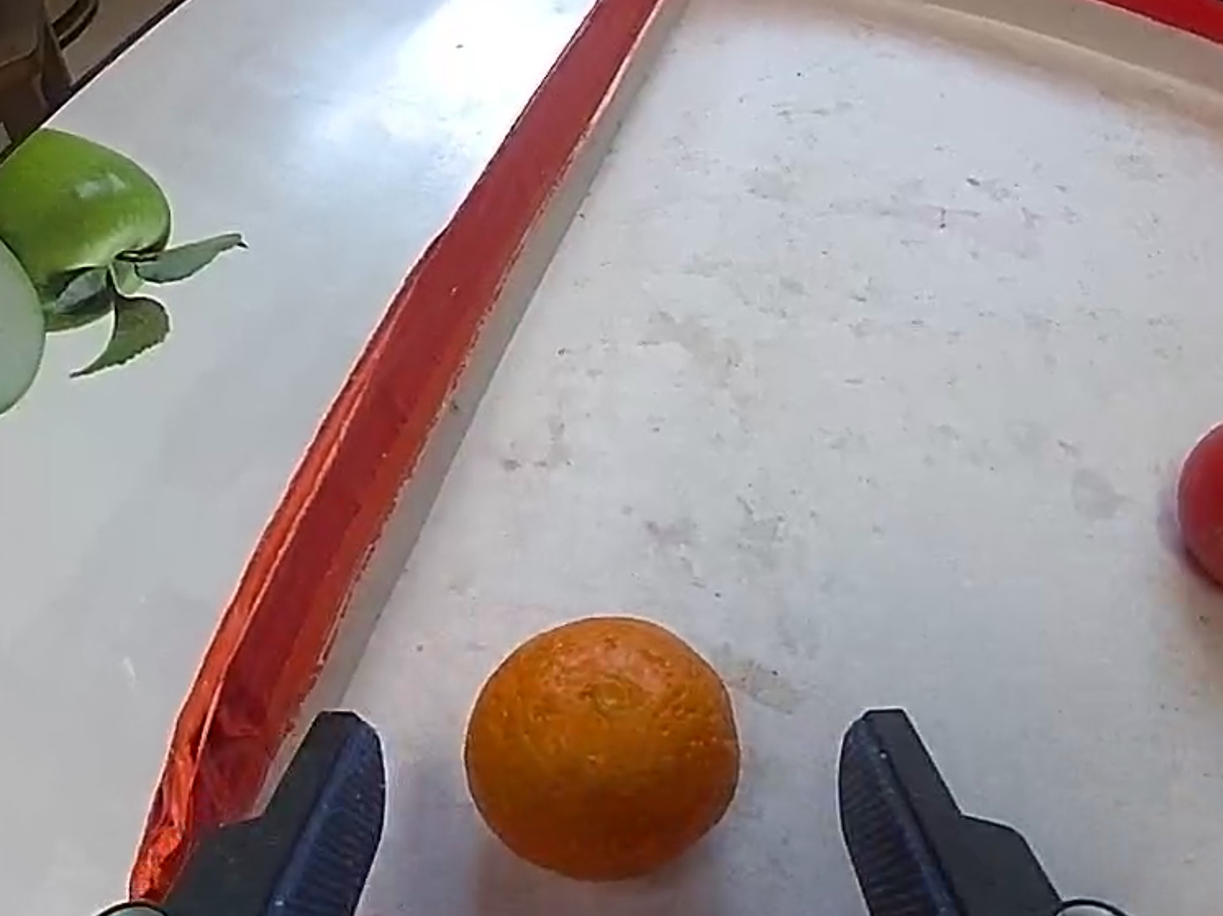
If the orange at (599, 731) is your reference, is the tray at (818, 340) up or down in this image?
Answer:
up
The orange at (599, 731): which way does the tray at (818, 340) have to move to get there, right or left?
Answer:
left
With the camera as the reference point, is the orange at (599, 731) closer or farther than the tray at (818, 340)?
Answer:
closer
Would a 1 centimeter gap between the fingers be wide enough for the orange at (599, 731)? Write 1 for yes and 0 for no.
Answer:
0
